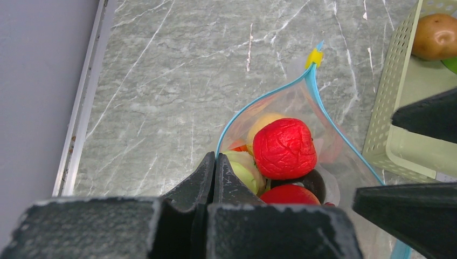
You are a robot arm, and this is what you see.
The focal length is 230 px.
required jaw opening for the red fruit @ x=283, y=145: 2.3 in
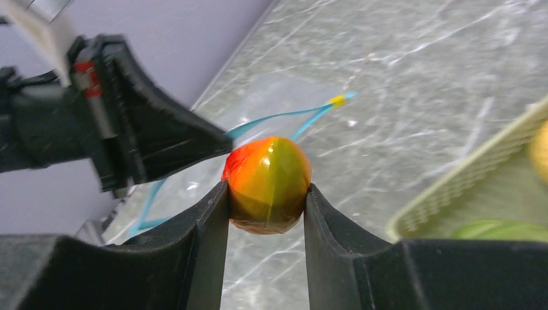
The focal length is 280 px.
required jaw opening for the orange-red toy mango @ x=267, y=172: 1.5 in
